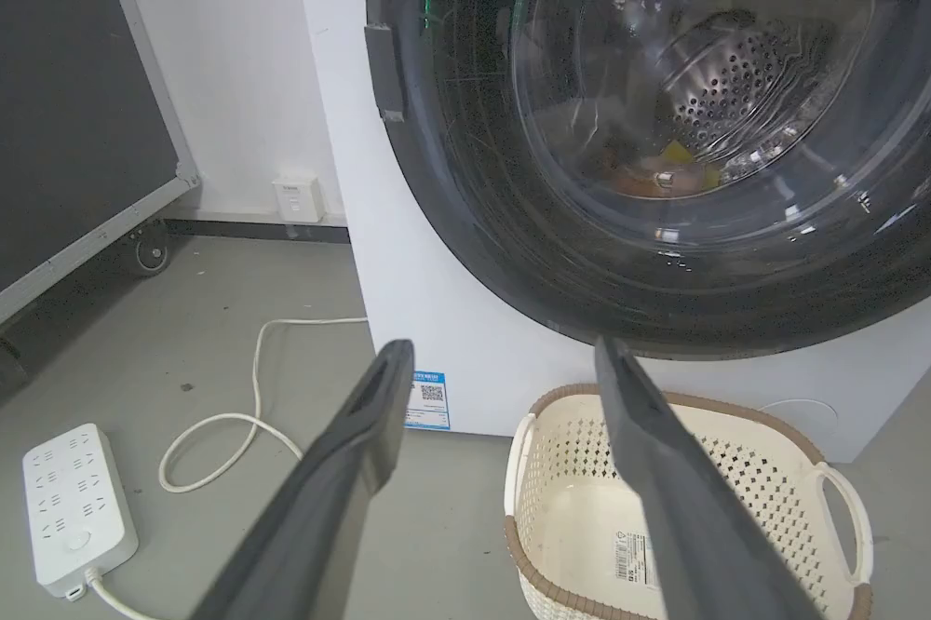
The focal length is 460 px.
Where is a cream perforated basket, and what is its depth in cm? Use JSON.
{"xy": [576, 533], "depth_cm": 53.4}
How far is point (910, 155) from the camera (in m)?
0.318
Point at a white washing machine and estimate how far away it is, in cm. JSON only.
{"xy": [730, 182], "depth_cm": 40.0}
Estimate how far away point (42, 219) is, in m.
0.687
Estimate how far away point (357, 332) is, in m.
0.829
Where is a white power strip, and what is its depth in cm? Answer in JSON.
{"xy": [80, 522], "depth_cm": 51.4}
